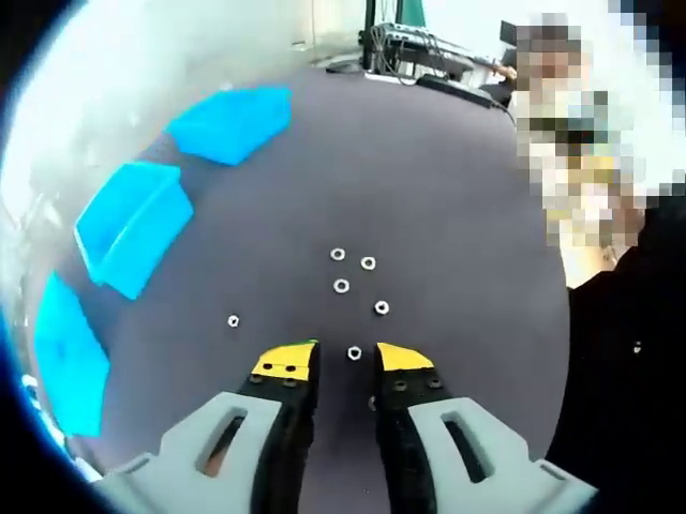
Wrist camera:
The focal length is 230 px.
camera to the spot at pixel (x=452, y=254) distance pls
6.8in

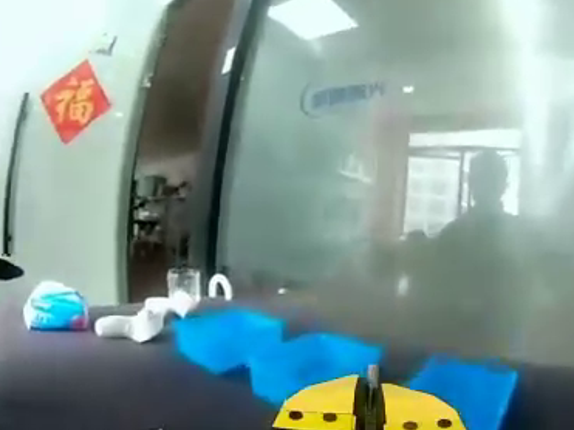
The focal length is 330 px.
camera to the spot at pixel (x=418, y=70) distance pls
23.6in

